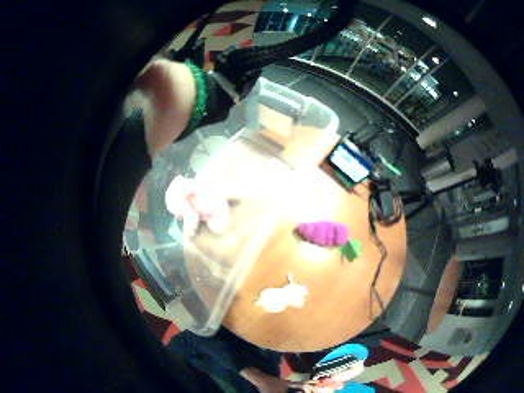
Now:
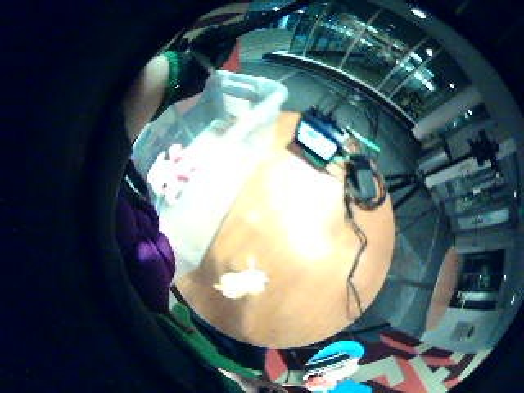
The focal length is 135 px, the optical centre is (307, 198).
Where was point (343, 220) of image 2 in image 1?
[367, 235]
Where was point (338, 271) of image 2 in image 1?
[363, 280]
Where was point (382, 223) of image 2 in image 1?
[397, 237]
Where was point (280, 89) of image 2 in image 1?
[333, 116]
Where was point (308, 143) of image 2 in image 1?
[341, 165]
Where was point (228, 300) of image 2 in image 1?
[266, 312]
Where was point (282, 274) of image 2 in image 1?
[318, 286]
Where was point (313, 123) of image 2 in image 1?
[350, 149]
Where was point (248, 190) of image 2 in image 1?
[285, 210]
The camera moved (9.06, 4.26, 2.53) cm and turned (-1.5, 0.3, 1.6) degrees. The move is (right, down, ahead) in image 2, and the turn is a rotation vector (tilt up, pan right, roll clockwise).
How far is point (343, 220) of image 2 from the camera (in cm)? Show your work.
Same point in image 1: (367, 235)
Lens distortion: too large to triangulate
Depth by eye ≈ 35.8 cm
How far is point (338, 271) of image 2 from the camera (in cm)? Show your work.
Same point in image 1: (363, 280)
Lens distortion: too large to triangulate
Depth by eye ≈ 30.9 cm
